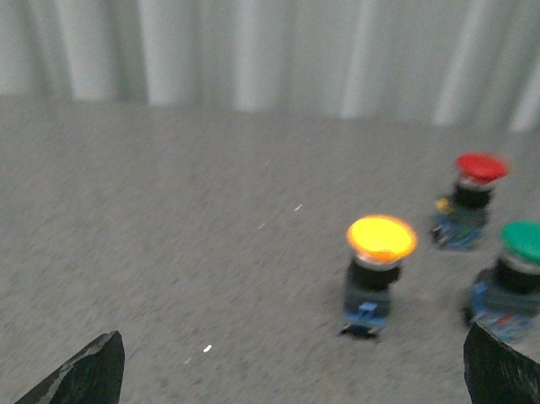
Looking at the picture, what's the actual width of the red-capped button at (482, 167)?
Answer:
Roughly 36 mm.
